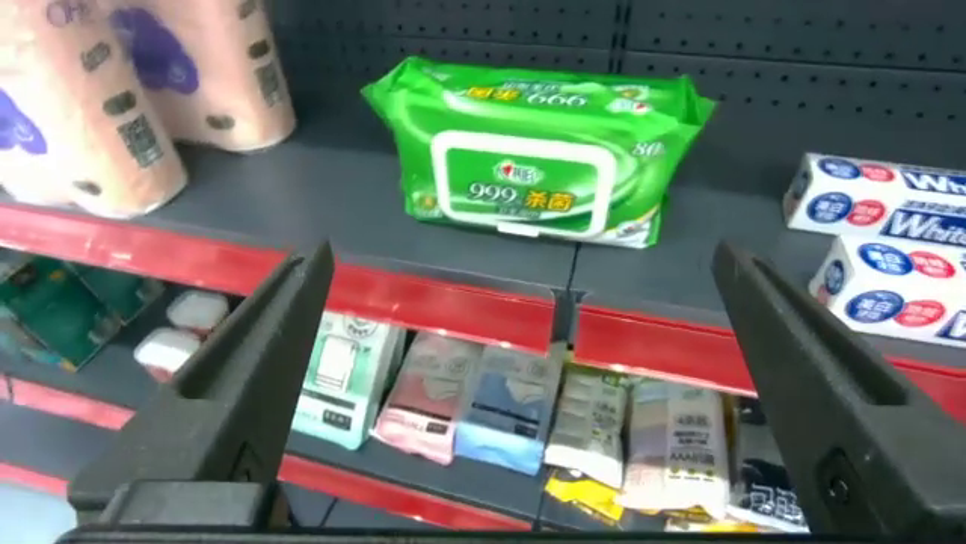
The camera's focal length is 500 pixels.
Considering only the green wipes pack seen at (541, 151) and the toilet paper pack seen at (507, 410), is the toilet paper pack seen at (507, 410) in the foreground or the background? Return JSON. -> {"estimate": "the background"}
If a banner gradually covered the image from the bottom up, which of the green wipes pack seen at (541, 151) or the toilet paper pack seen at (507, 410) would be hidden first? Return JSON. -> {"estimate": "the toilet paper pack"}
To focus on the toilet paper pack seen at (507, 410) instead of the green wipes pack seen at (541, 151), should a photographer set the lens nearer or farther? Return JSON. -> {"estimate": "farther"}
